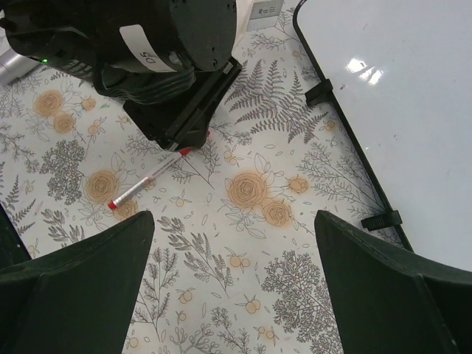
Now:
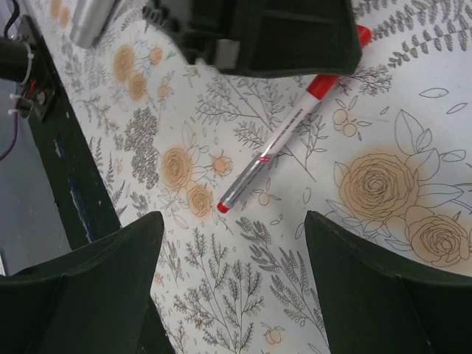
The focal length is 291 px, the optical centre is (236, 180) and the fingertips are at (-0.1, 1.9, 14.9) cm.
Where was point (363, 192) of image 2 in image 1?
[241, 193]
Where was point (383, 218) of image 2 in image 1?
[251, 206]
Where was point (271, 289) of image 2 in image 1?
[184, 262]
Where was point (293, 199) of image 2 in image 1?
[200, 200]
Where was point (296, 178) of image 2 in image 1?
[202, 188]
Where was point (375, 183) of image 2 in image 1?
[247, 188]
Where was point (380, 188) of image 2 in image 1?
[249, 190]
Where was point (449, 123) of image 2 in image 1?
[276, 159]
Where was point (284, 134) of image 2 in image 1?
[194, 163]
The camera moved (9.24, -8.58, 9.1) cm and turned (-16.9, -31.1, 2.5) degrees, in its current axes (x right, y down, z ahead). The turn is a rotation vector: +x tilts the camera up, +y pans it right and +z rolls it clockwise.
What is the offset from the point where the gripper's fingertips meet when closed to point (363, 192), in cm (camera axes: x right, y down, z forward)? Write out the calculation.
Same point in image 1: (241, 193)
Lens distortion: small
With the camera's turn undone = (241, 193) rotated by (16.9, 31.1, -2.5) degrees = (422, 93)
Parallax in y = 93 - 192 = -99 px
Pixels from centre = 93 - 180 = -87 px
Depth = (focal length * move down - pixels from centre * move ahead) / parallax = (291 * (-8.58) - (-87) * 9.1) / (-99) = (-2496.78 - (-791.7)) / (-99) = -1705.08 / (-99) = 17.2 cm
Right of the camera = (x - centre x) * depth / focal length = (363 - 236) * 17.2 / 291 = 7.5 cm
Down from the camera = (y - centre y) * depth / focal length = (192 - 180) * 17.2 / 291 = 0.7 cm
Offset = (right, down, depth) - fingertips = (7.5, 0.7, 17.2) - (-0.1, 1.9, 14.9) = (7.6, -1.2, 2.3) cm
Between the fingers? no
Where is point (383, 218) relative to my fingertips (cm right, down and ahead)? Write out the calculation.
Same point in image 1: (251, 206)
Lens distortion: small
With the camera's turn undone = (251, 206) rotated by (16.9, 31.1, -2.5) degrees = (436, 108)
Parallax in y = 108 - 218 = -110 px
Pixels from centre = 108 - 180 = -72 px
Depth = (focal length * move down - pixels from centre * move ahead) / parallax = (291 * (-8.58) - (-72) * 9.1) / (-110) = (-2496.78 - (-655.2)) / (-110) = -1841.58 / (-110) = 16.7 cm
Right of the camera ~ 8.6 cm
Down from the camera ~ 2.2 cm
Offset = (right, down, depth) - fingertips = (8.6, 2.2, 16.7) - (-0.1, 1.9, 14.9) = (8.7, 0.3, 1.8) cm
Between the fingers? no
